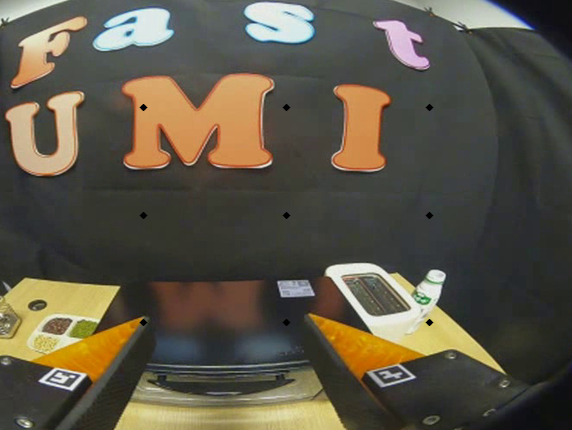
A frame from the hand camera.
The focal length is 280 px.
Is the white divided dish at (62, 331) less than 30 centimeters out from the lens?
no
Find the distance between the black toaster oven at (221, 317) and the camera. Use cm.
The black toaster oven at (221, 317) sits about 35.9 centimeters away.
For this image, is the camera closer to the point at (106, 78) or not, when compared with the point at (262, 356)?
no
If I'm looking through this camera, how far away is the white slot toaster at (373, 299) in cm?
Around 50.1 centimeters.
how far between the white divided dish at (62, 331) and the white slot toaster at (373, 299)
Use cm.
66.5 centimeters or so.
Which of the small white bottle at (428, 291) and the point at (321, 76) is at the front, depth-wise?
It looks like the small white bottle at (428, 291) is nearer.
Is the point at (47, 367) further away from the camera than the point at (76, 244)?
no
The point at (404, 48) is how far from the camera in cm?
Somewhere near 67.1 centimeters.
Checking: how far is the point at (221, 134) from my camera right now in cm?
That's 67.1 centimeters.
